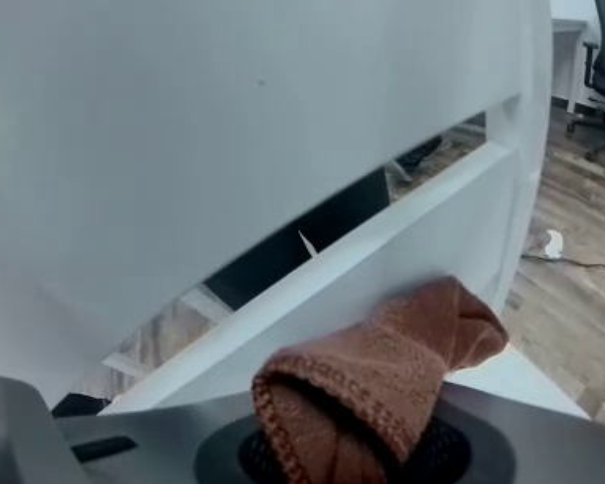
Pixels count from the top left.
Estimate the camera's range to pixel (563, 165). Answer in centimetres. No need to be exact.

74cm

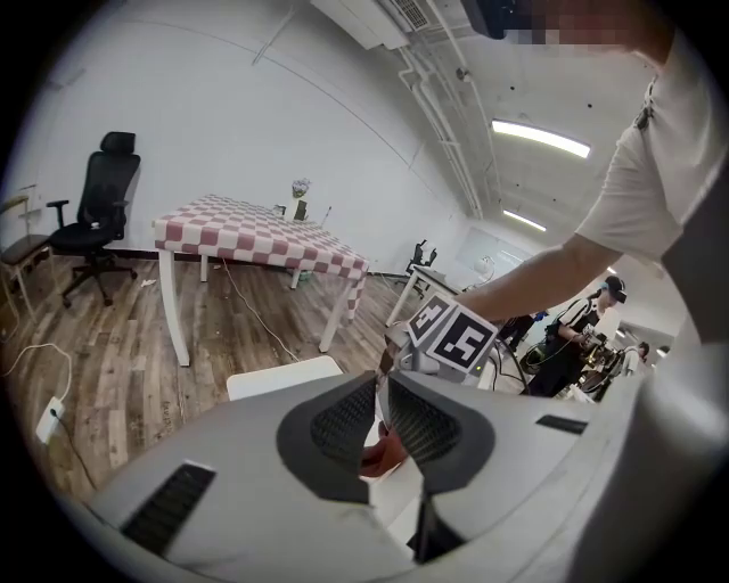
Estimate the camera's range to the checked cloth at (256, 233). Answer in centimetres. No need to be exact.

61cm

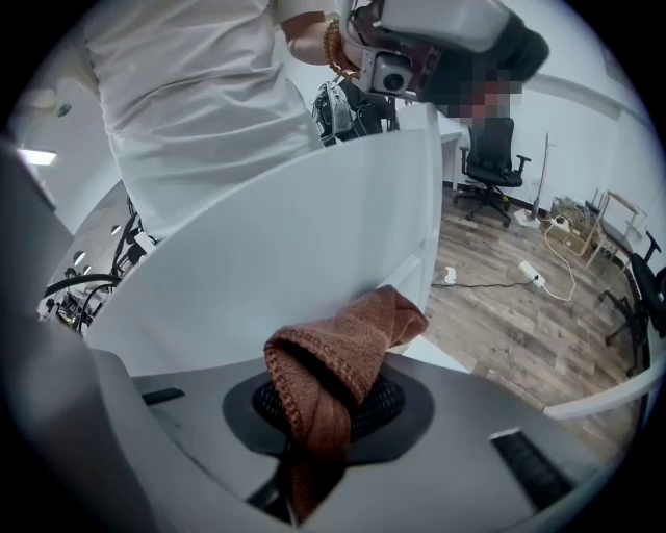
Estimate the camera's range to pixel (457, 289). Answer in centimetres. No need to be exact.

77cm

